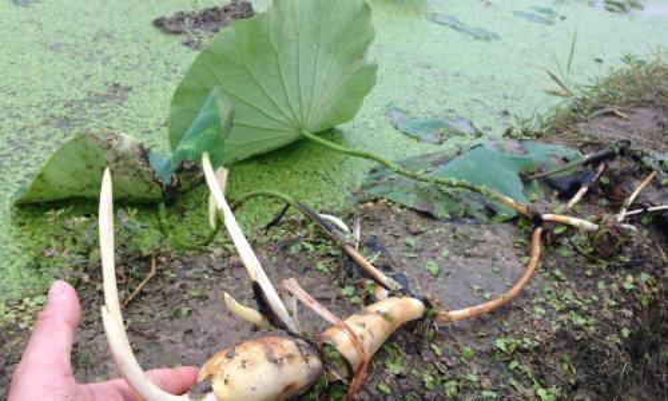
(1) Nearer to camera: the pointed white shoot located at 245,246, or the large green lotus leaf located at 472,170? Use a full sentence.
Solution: Between the pointed white shoot located at 245,246 and the large green lotus leaf located at 472,170, the one more in the foreground is the pointed white shoot.
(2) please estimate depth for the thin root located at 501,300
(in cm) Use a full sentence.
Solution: The z-distance from the camera to the thin root located at 501,300 is 110 cm.
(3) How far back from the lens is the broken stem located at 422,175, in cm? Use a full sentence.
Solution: The broken stem located at 422,175 sits 125 cm from the camera.
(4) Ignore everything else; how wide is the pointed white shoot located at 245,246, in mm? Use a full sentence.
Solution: The pointed white shoot located at 245,246 measures 12 mm across.
